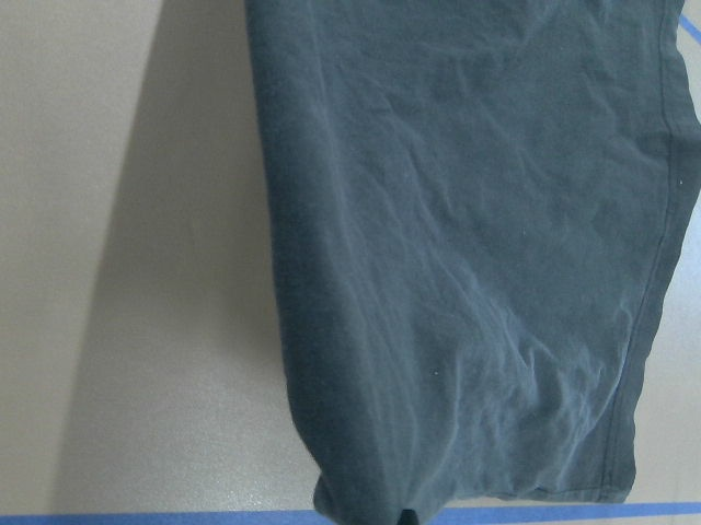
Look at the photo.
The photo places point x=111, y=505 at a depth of 190 mm.
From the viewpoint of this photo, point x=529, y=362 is 291 mm away.
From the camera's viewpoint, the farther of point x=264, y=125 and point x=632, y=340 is point x=632, y=340.
